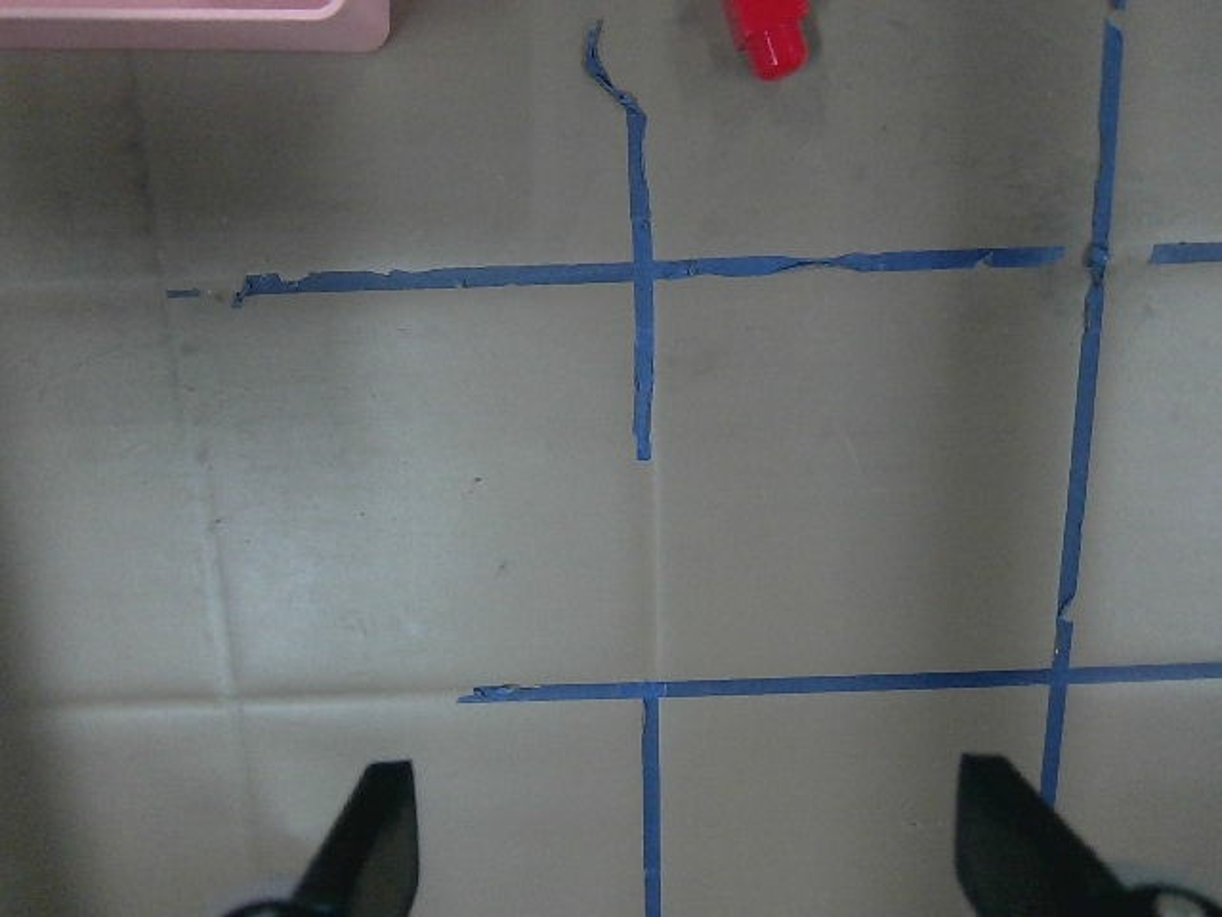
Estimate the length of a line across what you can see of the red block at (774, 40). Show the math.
True size ≈ 3.3 cm
Opposite edges: (734, 40), (804, 40)
Size in the image = 804 - 734 = 70 px
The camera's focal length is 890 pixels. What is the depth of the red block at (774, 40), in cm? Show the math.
Distance from the camera = focal length * true size / size in the image = 890 * 3.3 / 70 = 42.0 cm
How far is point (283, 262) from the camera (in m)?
0.463
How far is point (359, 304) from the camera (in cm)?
46.8
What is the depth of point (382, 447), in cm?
48.6
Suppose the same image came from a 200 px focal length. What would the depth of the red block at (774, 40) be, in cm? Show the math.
Distance from the camera = focal length * true size / size in the image = 200 * 3.3 / 70 = 9.4 cm
